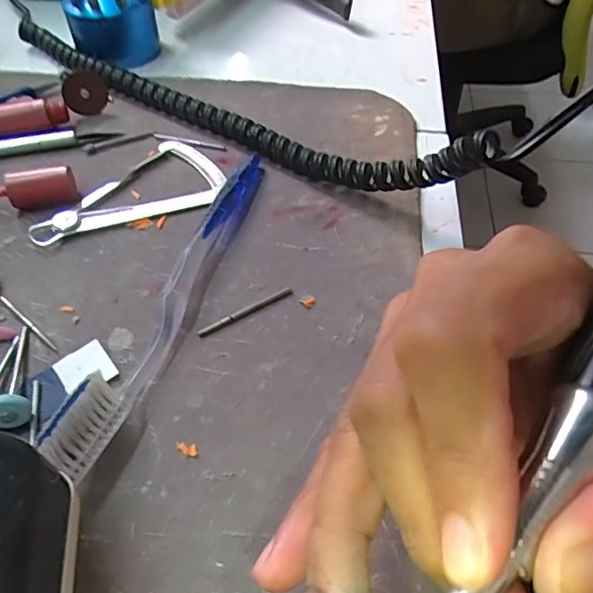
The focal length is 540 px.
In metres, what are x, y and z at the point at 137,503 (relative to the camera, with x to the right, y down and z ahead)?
(-0.052, 0.067, 0.176)

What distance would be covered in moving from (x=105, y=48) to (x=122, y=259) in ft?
0.653

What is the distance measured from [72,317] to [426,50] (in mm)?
315

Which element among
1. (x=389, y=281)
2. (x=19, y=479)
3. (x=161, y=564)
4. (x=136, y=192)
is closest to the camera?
(x=19, y=479)

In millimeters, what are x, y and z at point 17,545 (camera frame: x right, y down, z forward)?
(-63, 56, 122)

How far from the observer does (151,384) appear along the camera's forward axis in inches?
8.08

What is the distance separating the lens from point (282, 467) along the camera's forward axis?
0.183 metres

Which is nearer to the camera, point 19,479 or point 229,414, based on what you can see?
point 19,479

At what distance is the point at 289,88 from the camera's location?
1.137 ft

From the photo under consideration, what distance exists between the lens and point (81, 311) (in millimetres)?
229

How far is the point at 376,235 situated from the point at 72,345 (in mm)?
143

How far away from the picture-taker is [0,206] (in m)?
0.272

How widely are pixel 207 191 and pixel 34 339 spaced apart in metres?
0.112

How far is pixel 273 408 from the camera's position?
0.652ft

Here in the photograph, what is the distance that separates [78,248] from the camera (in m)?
0.255

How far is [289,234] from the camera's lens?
0.848 feet

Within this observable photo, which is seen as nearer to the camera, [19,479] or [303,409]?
[19,479]

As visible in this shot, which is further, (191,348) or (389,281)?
(389,281)

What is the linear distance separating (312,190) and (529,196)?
4.202 ft

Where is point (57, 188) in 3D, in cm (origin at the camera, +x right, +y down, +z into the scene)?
(-11.7, -5.3, 26.4)

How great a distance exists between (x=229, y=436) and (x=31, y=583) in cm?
7.9

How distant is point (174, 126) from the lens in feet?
1.052

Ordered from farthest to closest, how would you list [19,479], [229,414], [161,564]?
[229,414] → [161,564] → [19,479]
